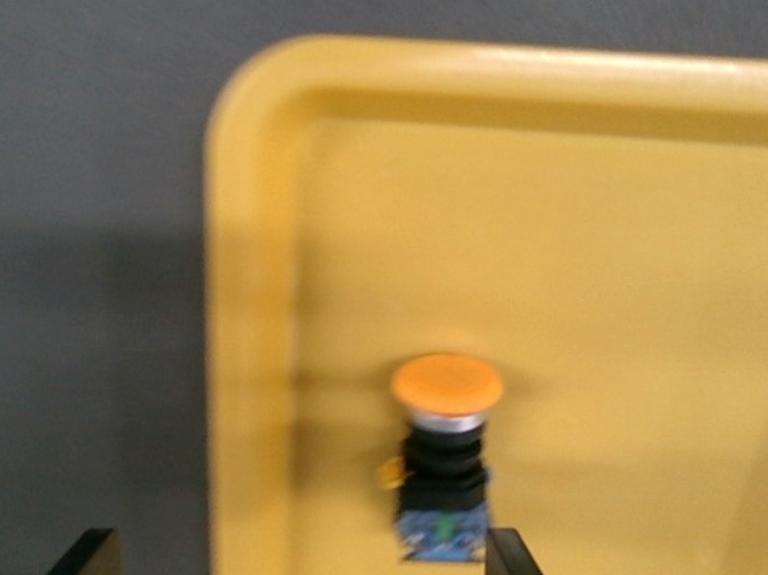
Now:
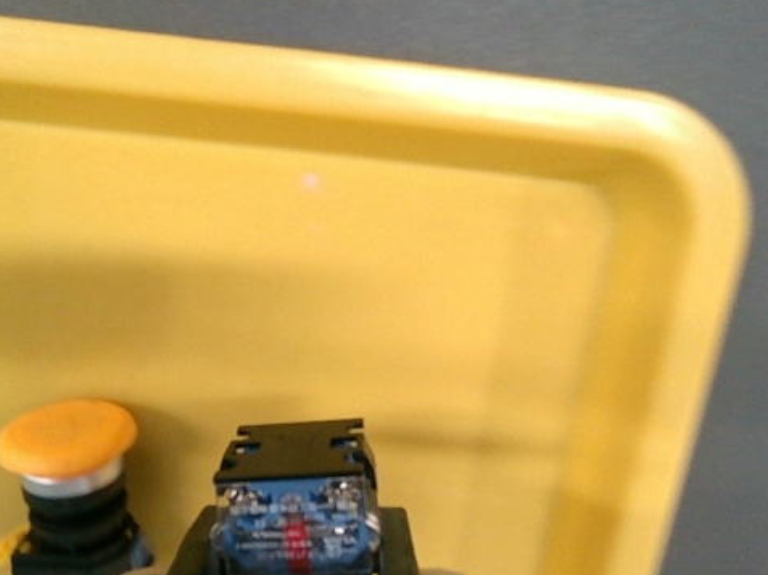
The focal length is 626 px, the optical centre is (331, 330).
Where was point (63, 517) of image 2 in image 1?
[448, 449]
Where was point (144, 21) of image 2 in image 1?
[519, 31]
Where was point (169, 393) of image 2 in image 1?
[510, 347]
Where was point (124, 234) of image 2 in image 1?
[487, 213]
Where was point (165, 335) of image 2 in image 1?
[512, 298]
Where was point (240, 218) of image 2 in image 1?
[589, 196]
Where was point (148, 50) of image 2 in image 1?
[563, 61]
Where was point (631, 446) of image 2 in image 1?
out of view
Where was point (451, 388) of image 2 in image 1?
[761, 340]
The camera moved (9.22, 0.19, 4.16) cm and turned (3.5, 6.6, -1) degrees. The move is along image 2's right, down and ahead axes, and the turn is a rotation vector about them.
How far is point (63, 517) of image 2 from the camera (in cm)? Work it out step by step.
In image 1: (448, 449)
Lens distortion: small
Without the rotation = (448, 449) rotated by (-3.5, -6.6, 1) degrees = (373, 489)
Parallax in x = 373 - 63 = 310 px
Pixels from centre = 373 - 331 = 42 px
Depth = (focal length · move right - pixels from centre · move ahead) / parallax = (626 · 9.22 - 42 · 4.16) / 310 = (5771.72 - 174.72) / 310 = 5597 / 310 = 18.1 cm
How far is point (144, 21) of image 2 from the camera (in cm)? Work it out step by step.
In image 1: (519, 31)
Lens distortion: small
Without the rotation = (519, 31) rotated by (-3.5, -6.6, 1) degrees = (443, 87)
Parallax in x = 443 - 144 = 299 px
Pixels from centre = 443 - 331 = 112 px
Depth = (focal length · move right - pixels from centre · move ahead) / parallax = (626 · 9.22 - 112 · 4.16) / 299 = (5771.72 - 465.92) / 299 = 5305.8 / 299 = 17.7 cm
